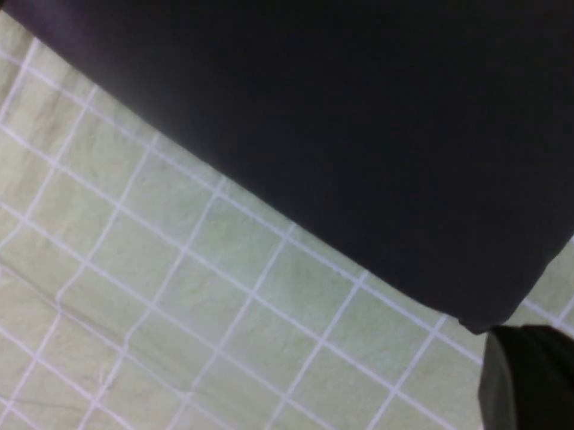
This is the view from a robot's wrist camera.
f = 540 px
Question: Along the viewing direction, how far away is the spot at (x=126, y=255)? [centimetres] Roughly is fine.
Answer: roughly 33cm

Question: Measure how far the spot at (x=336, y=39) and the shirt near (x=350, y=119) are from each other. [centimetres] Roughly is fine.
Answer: roughly 4cm

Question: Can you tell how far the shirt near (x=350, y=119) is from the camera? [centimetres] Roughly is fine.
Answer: roughly 28cm

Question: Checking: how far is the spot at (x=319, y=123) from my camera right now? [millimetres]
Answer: roughly 289mm

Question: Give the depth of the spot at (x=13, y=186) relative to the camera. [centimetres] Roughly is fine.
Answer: roughly 35cm

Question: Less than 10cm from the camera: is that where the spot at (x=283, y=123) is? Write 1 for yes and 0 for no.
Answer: 0

